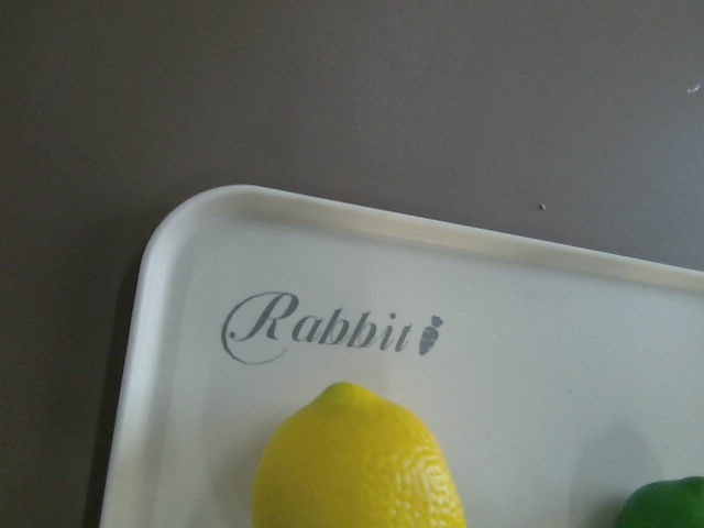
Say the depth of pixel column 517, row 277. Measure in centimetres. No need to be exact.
Somewhere near 23 cm.
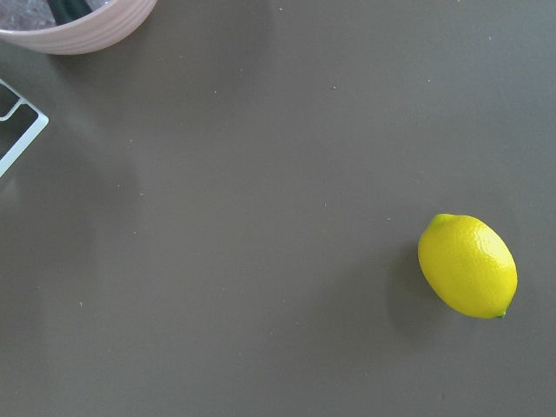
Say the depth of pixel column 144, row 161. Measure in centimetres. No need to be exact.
Somewhere near 38 cm.
